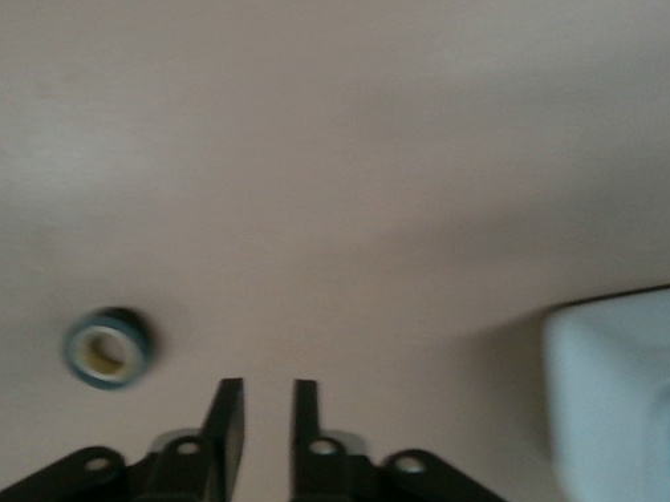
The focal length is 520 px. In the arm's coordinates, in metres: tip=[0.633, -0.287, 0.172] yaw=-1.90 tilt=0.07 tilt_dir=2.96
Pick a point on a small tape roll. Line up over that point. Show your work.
Small tape roll: at (109, 348)
Going straight down, the gripper lands at: (281, 290)
Gap right in the picture ≈ -0.115 m
Gap up in the picture ≈ -0.036 m
Picture right, in the arm's axes = (cos(yaw), sin(yaw)) = (cos(-1.90), sin(-1.90)) = (-0.323, -0.946)
Picture up, in the arm's axes = (-sin(yaw), cos(yaw)) = (0.946, -0.323)
Move = gap right × picture right + gap up × picture up = -0.115 × (-0.323, -0.946) + (-0.036) × (0.946, -0.323) = (0.003, 0.120) m
Goal = tip + move = (0.633, -0.287) + (0.003, 0.120) = (0.636, -0.167) m
Length of the move = √(0.003² + 0.120²) = 0.120 m
Lined up to begin with (within 0.02 m)? 0.120 ≥ 0.02, so no
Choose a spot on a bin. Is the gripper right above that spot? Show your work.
Bin: at (641, 407)
Going straight down, the gripper lands at: (281, 290)
Gap right in the picture ≈ 0.171 m
Gap up in the picture ≈ -0.033 m
Picture right, in the arm's axes = (cos(yaw), sin(yaw)) = (cos(-1.90), sin(-1.90)) = (-0.323, -0.946)
Picture up, in the arm's axes = (-sin(yaw), cos(yaw)) = (0.946, -0.323)
Move = gap right × picture right + gap up × picture up = 0.171 × (-0.323, -0.946) + (-0.033) × (0.946, -0.323) = (-0.086, -0.151) m
Goal = tip + move = (0.633, -0.287) + (-0.086, -0.151) = (0.547, -0.438) m
Length of the move = √((-0.086)² + (-0.151)²) = 0.174 m
Lined up (within 0.02 m)? 0.174 ≥ 0.02, so no
